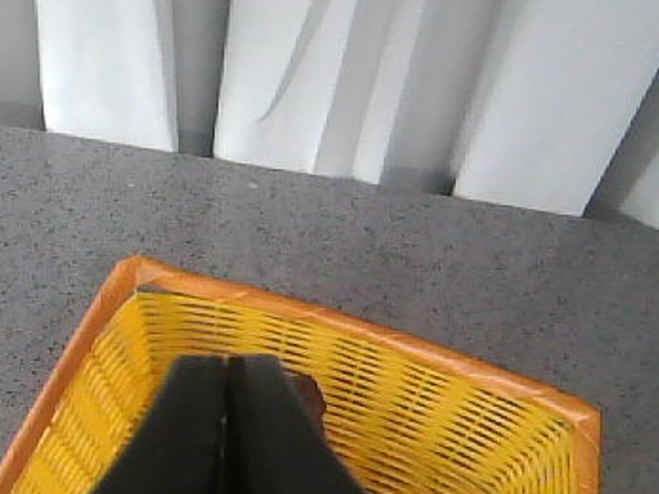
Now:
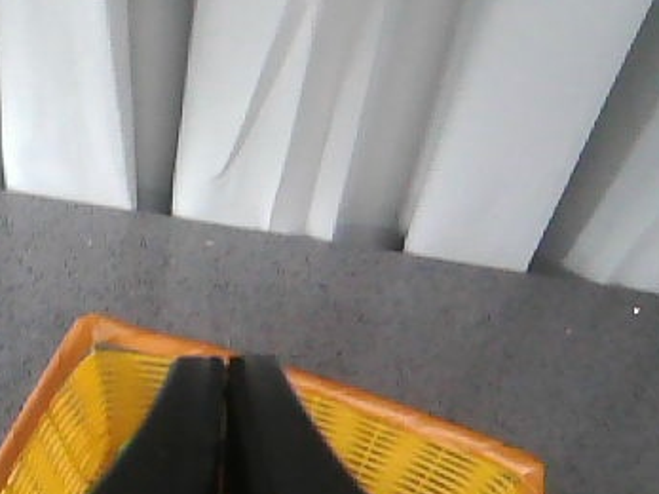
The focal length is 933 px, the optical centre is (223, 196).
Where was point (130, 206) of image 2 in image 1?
[171, 148]
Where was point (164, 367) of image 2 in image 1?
[208, 308]
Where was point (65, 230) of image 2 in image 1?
[106, 172]
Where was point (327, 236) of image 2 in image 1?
[374, 179]
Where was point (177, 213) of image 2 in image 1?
[220, 156]
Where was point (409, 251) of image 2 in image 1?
[459, 195]
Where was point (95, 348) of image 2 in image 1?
[138, 290]
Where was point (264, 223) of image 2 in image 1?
[309, 165]
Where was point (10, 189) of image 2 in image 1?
[50, 130]
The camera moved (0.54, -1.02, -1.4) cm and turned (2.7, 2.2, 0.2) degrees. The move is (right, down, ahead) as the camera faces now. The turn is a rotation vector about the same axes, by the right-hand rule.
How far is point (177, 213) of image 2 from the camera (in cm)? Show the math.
In image 1: (220, 156)
Lens distortion: small
Without the rotation = (220, 156) rotated by (-2.7, -2.2, -0.2) degrees = (184, 200)
Shift in y = 200 - 213 = -13 px
Pixels from centre = 200 - 196 = 4 px
Depth = (focal length * move down - pixels from centre * move ahead) / shift = (933 * (-1.02) - 4 * (-1.4)) / (-13) = (-951.66 - (-5.6)) / (-13) = -946.06 / (-13) = 72.8 cm
